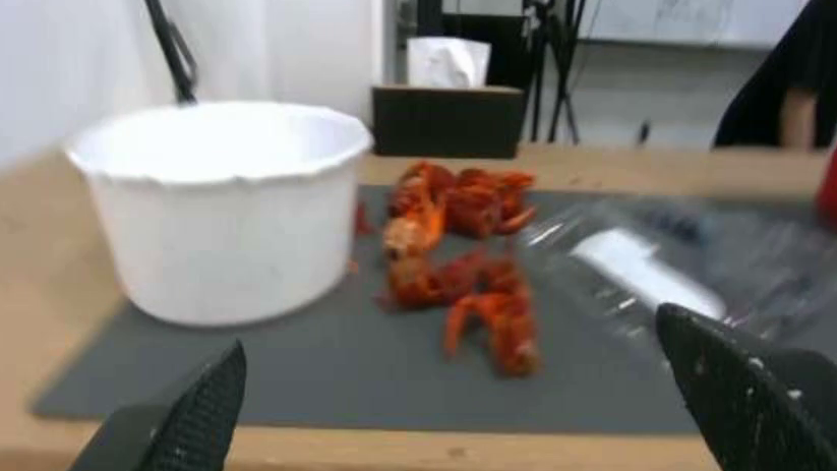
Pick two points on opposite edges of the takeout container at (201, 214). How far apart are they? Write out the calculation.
Actual span ≈ 18.5 cm
Endpoints: (102, 223), (354, 202)
Apparent span = √((354 - 102)² + (223 - 202)²) = 253 px
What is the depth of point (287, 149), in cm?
50.4
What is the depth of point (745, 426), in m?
0.09
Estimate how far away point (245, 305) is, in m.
0.36
